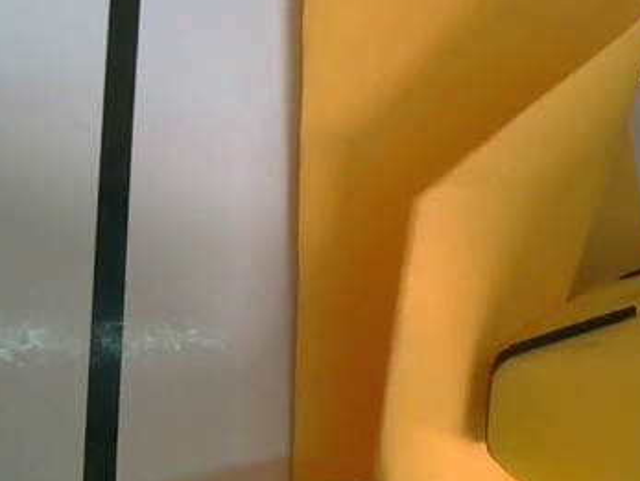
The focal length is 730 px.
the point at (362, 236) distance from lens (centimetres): 11
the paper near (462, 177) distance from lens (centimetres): 10
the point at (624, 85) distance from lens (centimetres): 12
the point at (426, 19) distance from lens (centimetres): 12
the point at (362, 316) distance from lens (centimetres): 11
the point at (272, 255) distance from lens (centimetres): 10
